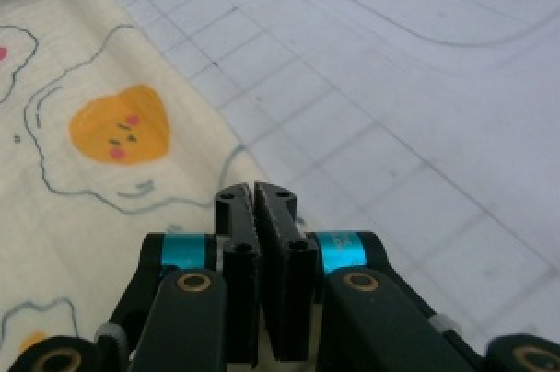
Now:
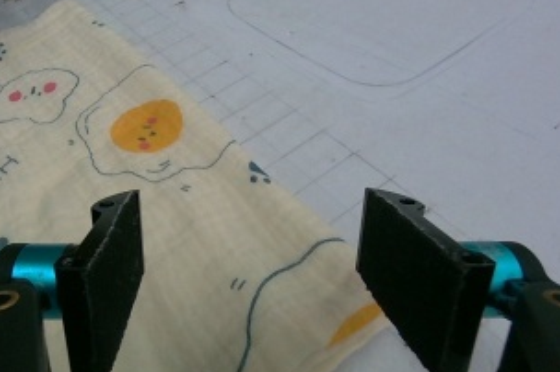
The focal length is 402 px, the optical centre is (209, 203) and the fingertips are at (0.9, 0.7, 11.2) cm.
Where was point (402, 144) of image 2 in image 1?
[506, 148]
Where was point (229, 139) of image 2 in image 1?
[234, 146]
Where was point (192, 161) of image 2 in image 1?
[185, 190]
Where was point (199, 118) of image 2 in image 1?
[192, 116]
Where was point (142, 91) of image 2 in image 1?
[120, 69]
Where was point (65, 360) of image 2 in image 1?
out of view
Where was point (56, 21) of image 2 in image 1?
out of view
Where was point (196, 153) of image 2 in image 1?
[190, 179]
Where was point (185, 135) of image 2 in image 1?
[176, 148]
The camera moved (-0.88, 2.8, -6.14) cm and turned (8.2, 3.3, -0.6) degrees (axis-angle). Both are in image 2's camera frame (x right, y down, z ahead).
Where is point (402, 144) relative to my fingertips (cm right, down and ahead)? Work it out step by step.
Same point in image 1: (506, 148)
Lens distortion: small
With the camera's turn undone = (506, 148) rotated by (-8.2, -3.3, 0.6) degrees = (470, 210)
Disparity in x = 470 − 402 = 68 px
Pixels from centre = 470 − 209 = 261 px
Depth = (focal length × move right − pixels from centre × move ahead) ÷ disparity = (402 × (-0.88) − 261 × (-6.14)) ÷ 68 = (-353.76 − (-1602.54)) ÷ 68 = 1248.78 ÷ 68 = 18.4 cm
Right of the camera = (x − centre x) × depth ÷ focal length = (402 − 209) × 18.4 ÷ 402 = 8.8 cm
Down from the camera = (y − centre y) × depth ÷ focal length = (144 − 203) × 18.4 ÷ 402 = -2.7 cm
Offset = (right, down, depth) − fingertips = (8.8, -2.7, 18.4) − (0.9, 0.7, 11.2) = (7.9, -3.4, 7.2) cm
Would closing now pinch that exact spot? no
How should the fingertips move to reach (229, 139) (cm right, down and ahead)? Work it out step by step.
Same point in image 1: (234, 146)
Lens distortion: small
With the camera's turn undone = (234, 146) rotated by (-8.2, -3.3, 0.6) degrees = (211, 204)
Disparity in y = 204 − 139 = 65 px
Pixels from centre = 204 − 203 = 1 px
Depth = (focal length × move down − pixels from centre × move ahead) ÷ disparity = (402 × 2.8 − 1 × (-6.14)) ÷ 65 = (1125.6 − (-6.14)) ÷ 65 = 1131.74 ÷ 65 = 17.4 cm
Right of the camera = (x − centre x) × depth ÷ focal length = (229 − 209) × 17.4 ÷ 402 = 0.9 cm
Down from the camera = (y − centre y) × depth ÷ focal length = (139 − 203) × 17.4 ÷ 402 = -2.8 cm
Offset = (right, down, depth) − fingertips = (0.9, -2.8, 17.4) − (0.9, 0.7, 11.2) = (0.0, -3.5, 6.2) cm
Would closing now pinch that exact spot? no
